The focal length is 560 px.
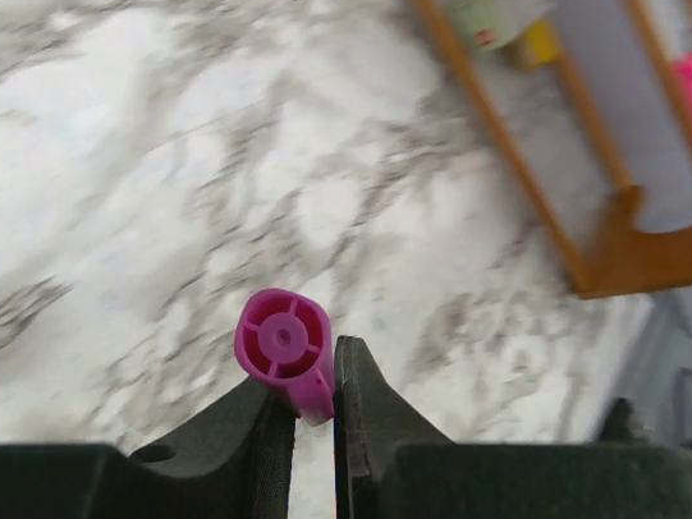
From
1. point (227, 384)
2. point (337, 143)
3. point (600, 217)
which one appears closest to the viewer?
point (227, 384)

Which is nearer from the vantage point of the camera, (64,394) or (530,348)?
(64,394)

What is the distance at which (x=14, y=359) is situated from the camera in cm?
24.2

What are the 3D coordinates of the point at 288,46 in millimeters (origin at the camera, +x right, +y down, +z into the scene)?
(-39, -144, 380)

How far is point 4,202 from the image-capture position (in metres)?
0.251

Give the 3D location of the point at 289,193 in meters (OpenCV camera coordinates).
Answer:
(-0.036, -0.042, 0.358)

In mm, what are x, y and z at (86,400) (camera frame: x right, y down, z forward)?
(-122, 67, 258)

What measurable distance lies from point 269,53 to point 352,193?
0.354 feet

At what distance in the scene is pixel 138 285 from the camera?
0.284 meters

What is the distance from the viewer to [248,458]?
0.071 m

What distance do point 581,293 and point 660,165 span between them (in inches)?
8.26

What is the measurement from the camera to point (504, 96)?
0.538 metres

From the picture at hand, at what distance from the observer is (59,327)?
25.6 centimetres

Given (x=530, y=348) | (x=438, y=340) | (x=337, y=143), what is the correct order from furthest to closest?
(x=530, y=348) → (x=438, y=340) → (x=337, y=143)

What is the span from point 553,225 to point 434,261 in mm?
158

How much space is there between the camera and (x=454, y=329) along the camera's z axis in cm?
44.1

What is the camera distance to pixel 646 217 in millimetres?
609

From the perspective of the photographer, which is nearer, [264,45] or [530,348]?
[264,45]

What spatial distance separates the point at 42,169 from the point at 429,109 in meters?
0.307

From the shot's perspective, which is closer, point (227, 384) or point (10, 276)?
point (10, 276)

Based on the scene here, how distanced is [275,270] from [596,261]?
1.241ft

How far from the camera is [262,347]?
7.6 cm

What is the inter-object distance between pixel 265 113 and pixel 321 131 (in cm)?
4.5
